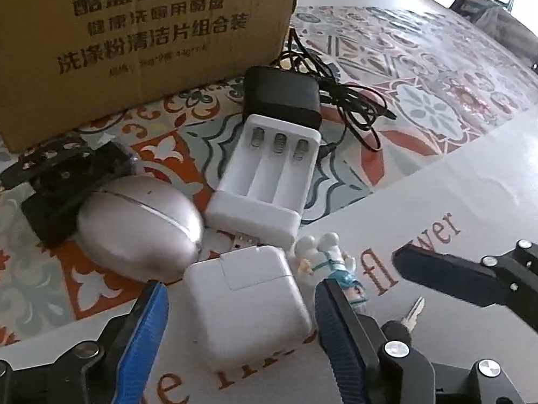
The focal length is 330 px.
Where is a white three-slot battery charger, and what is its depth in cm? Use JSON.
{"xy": [268, 181], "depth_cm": 18.1}
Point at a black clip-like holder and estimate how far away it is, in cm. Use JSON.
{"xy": [58, 181], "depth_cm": 14.7}
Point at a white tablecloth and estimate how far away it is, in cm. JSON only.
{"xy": [488, 181], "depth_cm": 22.2}
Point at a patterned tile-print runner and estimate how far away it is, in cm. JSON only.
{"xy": [434, 63], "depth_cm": 34.5}
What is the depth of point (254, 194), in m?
0.175
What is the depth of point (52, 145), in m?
0.139
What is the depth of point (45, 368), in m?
0.070
